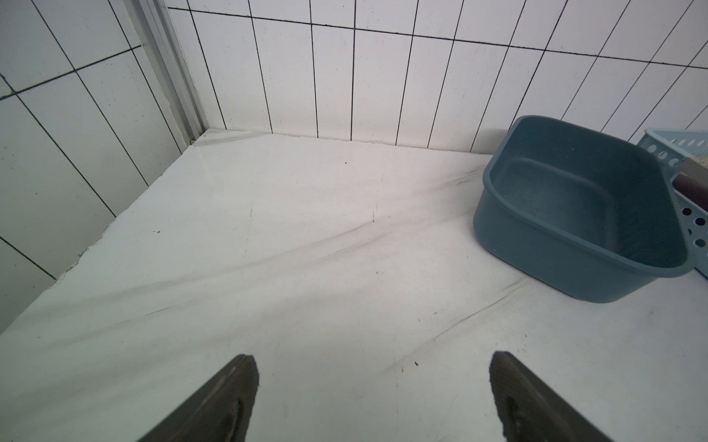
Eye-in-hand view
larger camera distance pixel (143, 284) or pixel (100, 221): pixel (100, 221)
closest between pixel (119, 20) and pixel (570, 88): pixel (119, 20)
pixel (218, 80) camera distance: 0.37 metres
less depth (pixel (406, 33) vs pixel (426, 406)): pixel (426, 406)
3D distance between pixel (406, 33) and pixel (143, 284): 0.39 metres
